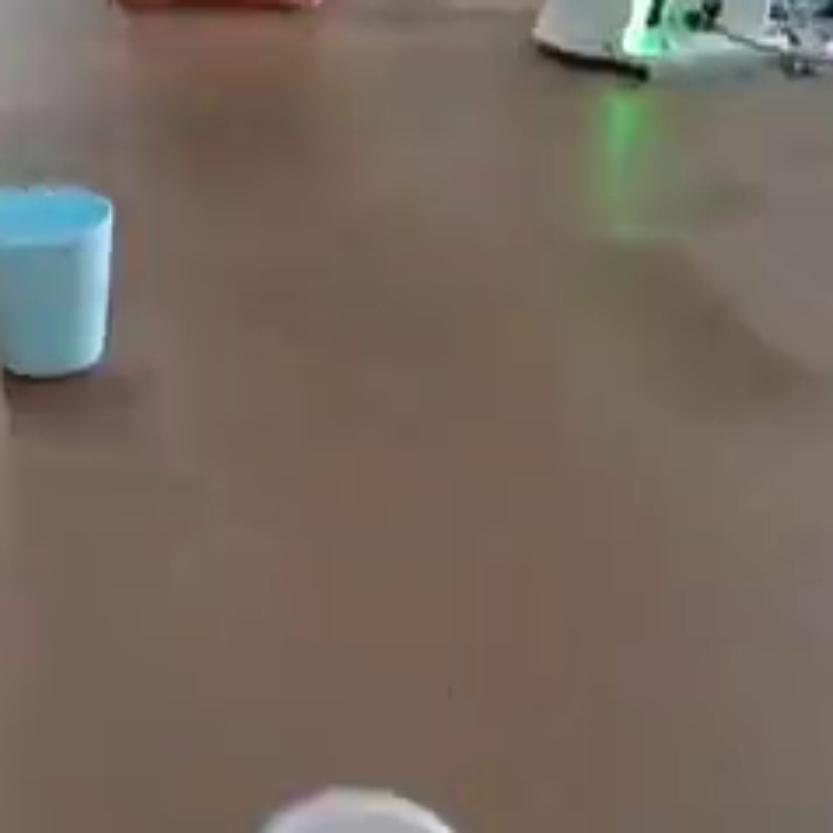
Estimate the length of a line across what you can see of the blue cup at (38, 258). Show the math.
Real size ~ 10.2 cm
Edges: (38, 187), (38, 376)
Apparent size = 376 - 187 = 189 px
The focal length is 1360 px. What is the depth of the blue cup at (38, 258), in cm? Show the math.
Distance from the camera = focal length * real size / apparent size = 1360 * 10.2 / 189 = 73.4 cm
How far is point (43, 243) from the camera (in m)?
0.672
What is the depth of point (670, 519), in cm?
63.0
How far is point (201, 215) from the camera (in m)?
0.907
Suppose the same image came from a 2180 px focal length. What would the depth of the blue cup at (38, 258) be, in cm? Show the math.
Distance from the camera = focal length * real size / apparent size = 2180 * 10.2 / 189 = 117.7 cm
